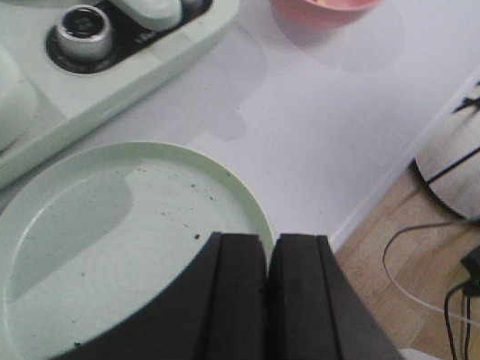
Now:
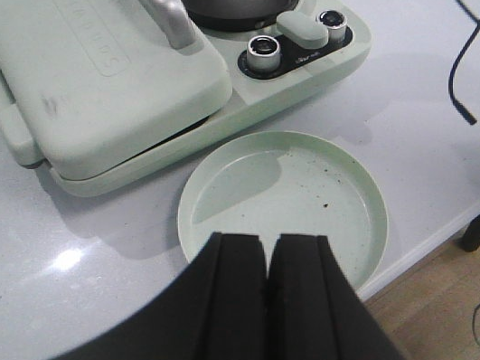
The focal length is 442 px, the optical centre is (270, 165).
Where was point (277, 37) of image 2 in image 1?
[105, 5]
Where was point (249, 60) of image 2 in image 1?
[64, 44]
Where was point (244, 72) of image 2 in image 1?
[57, 63]
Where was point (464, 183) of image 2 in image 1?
[352, 179]
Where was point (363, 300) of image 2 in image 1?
hidden
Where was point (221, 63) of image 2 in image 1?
[8, 71]
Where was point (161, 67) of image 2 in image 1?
out of view
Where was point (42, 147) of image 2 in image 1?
out of view
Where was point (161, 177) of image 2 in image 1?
out of view
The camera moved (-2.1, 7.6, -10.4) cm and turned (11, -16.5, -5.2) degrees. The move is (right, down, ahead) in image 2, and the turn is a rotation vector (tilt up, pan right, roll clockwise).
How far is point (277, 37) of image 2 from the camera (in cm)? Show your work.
Same point in image 1: (105, 5)
Lens distortion: small
Without the rotation = (105, 5) rotated by (-11, 16.5, 5.2) degrees = (254, 95)
Shift in y = 95 − 37 = 58 px
Pixels from centre = 95 − 165 = -70 px
Depth = (focal length × move down − pixels from centre × move ahead) ÷ shift = (442 × 7.6 − (-70) × (-10.4)) ÷ 58 = (3359.2 − 728) ÷ 58 = 2631.2 ÷ 58 = 45.4 cm
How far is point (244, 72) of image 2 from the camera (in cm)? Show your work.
Same point in image 1: (57, 63)
Lens distortion: small
Without the rotation = (57, 63) rotated by (-11, 16.5, 5.2) degrees = (207, 144)
Shift in y = 144 − 72 = 72 px
Pixels from centre = 144 − 165 = -21 px
Depth = (focal length × move down − pixels from centre × move ahead) ÷ shift = (442 × 7.6 − (-21) × (-10.4)) ÷ 72 = (3359.2 − 218.4) ÷ 72 = 3140.8 ÷ 72 = 43.6 cm
